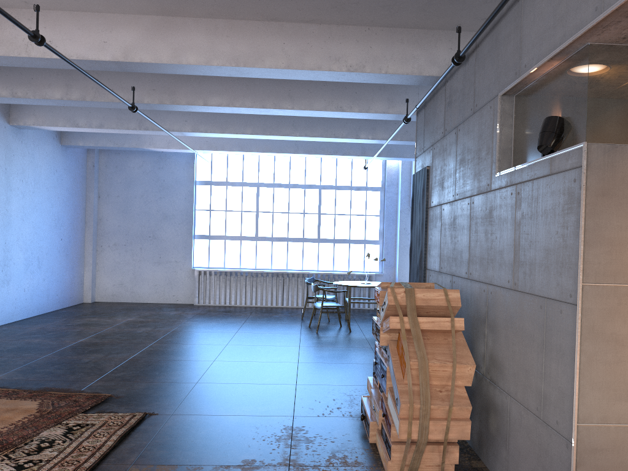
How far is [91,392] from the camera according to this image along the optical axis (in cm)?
555

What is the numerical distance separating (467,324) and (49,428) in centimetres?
353

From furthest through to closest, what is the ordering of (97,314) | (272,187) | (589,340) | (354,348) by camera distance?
1. (272,187)
2. (97,314)
3. (354,348)
4. (589,340)

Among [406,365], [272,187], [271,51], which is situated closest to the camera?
[406,365]

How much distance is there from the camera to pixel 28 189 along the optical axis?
10.1 m

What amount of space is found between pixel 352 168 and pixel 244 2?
26.7 feet

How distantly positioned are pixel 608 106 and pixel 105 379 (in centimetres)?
557

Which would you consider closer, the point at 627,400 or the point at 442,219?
the point at 627,400

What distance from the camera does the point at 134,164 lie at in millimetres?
13043

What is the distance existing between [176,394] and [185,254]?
26.1 feet

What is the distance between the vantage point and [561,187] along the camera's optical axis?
2.92 m

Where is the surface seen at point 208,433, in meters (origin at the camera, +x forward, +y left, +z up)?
(4.47, 1.06, -1.54)

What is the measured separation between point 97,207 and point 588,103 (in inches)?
486

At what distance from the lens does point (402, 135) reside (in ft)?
32.1

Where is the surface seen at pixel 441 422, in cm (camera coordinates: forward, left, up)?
(348, -67, -112)

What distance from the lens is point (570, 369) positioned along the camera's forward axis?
9.06ft

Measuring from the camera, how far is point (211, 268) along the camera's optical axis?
43.1 feet

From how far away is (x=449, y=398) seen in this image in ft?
11.6

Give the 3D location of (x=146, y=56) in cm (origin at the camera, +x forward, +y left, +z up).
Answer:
(580, 203, 204)

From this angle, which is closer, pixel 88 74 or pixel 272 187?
pixel 88 74

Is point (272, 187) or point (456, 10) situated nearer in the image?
point (456, 10)

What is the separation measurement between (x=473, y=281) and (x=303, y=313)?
7083 mm

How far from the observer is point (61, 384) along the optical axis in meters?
5.79
